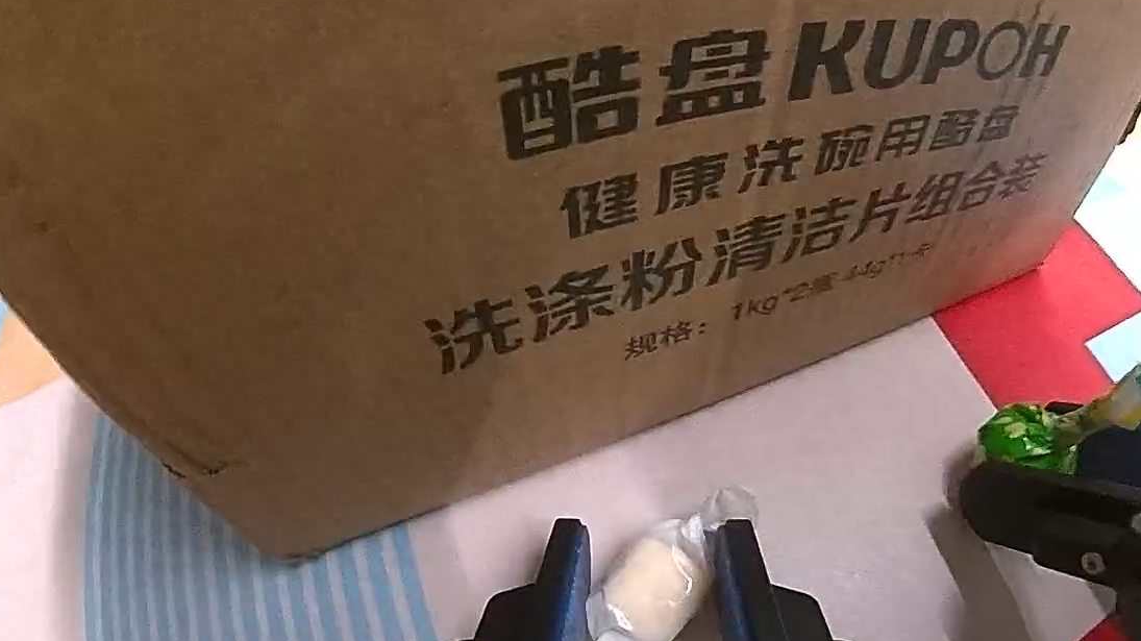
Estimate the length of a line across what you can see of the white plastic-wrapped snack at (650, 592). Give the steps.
Real size ~ 1.8 cm
Edges: (612, 568), (690, 618)
Size in pixels = sqrt((690 - 612)**2 + (618 - 568)**2) = 93 px
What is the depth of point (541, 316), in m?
0.094
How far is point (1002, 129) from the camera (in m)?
0.105
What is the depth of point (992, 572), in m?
0.126
